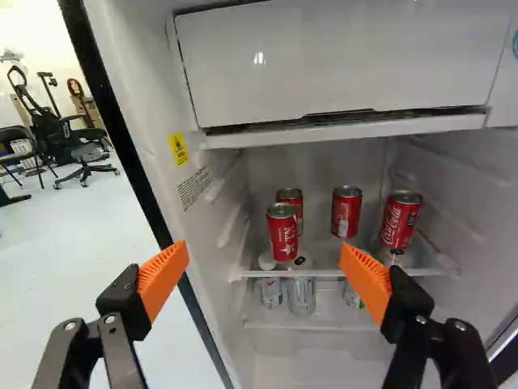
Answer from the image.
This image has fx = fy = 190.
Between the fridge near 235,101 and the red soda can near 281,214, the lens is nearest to the fridge.
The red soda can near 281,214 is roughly 0.050 m across.
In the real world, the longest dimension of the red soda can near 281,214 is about 0.111 m.
